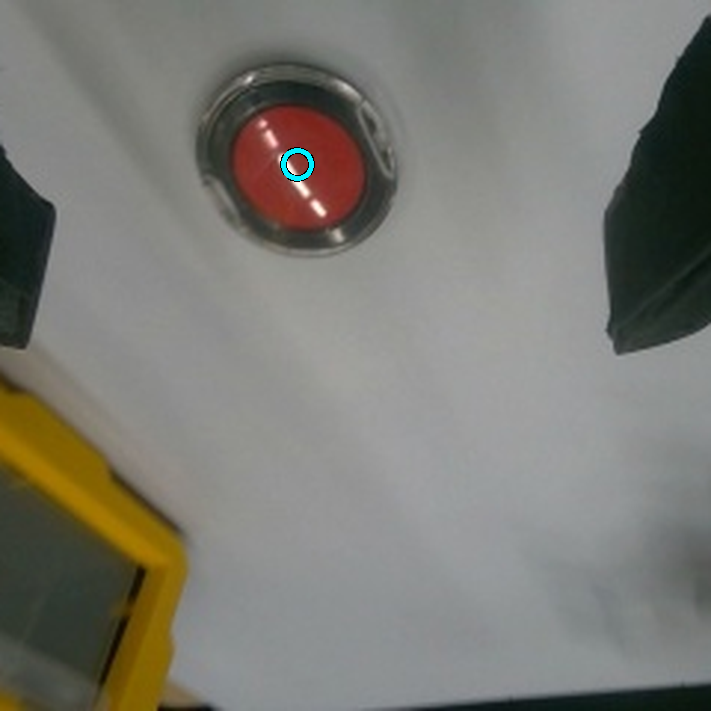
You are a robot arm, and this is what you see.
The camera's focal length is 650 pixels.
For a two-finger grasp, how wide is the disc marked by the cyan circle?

about 0.058 meters

